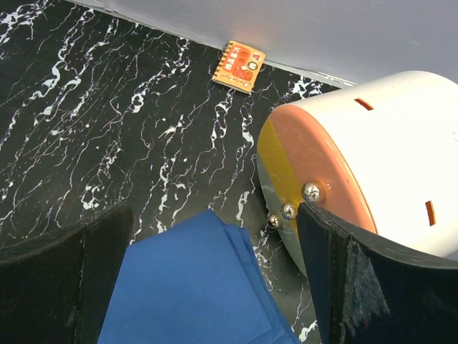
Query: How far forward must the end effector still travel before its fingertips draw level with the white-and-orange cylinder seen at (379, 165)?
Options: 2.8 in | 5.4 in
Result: 2.8 in
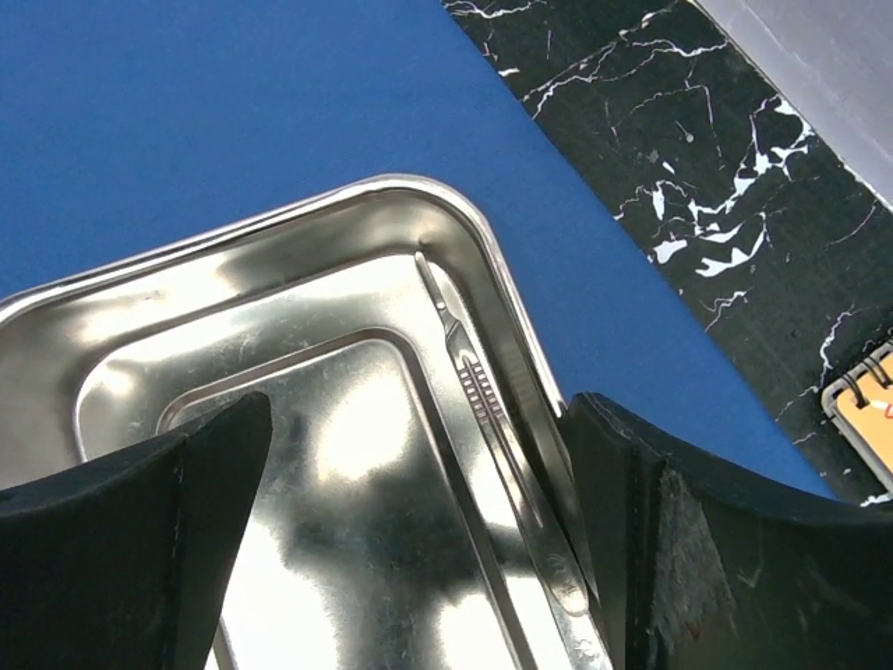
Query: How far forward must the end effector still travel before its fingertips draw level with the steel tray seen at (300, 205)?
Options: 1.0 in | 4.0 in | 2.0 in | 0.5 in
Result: 2.0 in
